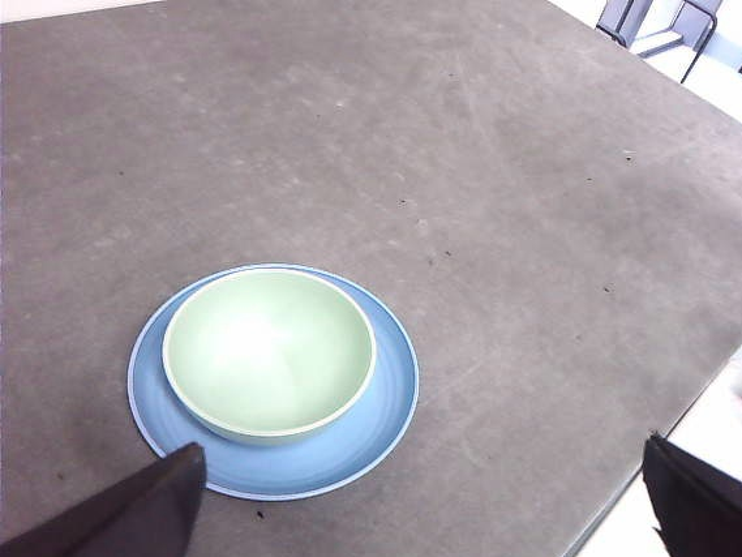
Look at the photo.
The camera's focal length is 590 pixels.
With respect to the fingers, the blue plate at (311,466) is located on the left.
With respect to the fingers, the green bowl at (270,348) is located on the left.
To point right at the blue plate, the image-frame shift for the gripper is down.
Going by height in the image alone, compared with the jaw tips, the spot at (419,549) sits lower.
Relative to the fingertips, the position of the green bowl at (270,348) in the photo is higher.
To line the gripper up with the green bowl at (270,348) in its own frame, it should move 12.2cm to the left and 11.5cm down.
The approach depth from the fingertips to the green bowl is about 31.5cm.
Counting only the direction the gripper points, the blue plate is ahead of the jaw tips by 23.9cm.
